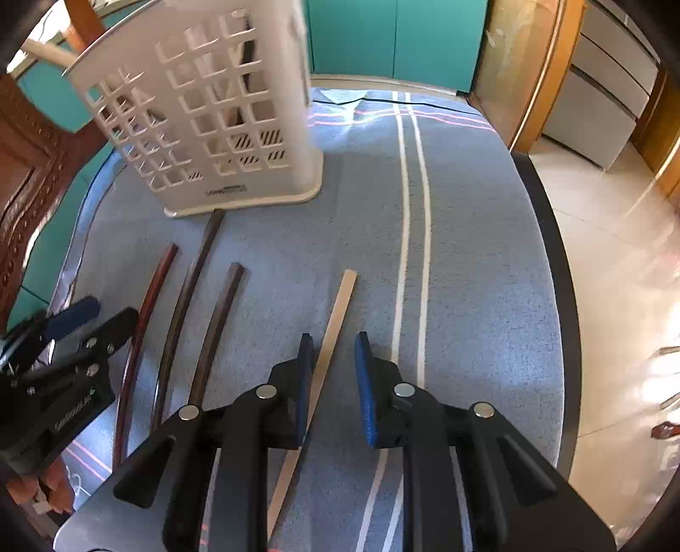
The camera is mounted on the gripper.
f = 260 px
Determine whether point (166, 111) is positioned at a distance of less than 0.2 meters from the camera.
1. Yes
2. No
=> 1
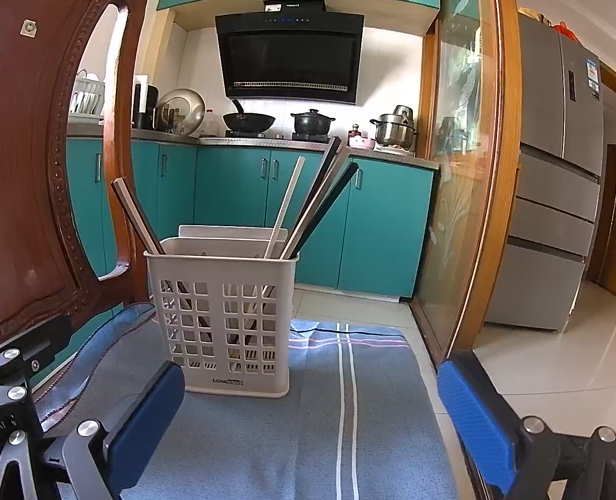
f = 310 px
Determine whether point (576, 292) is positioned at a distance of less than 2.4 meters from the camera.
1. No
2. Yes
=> 2
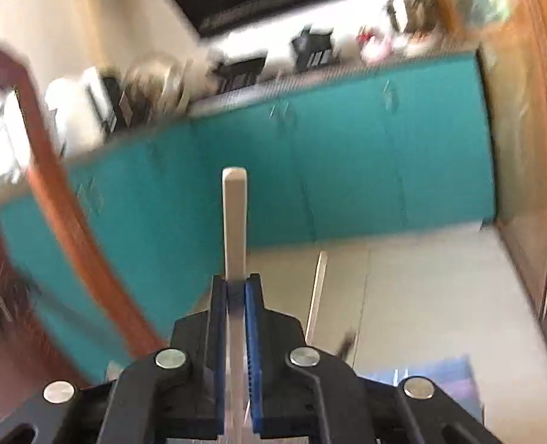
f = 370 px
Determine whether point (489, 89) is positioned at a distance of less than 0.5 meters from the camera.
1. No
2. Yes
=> 1
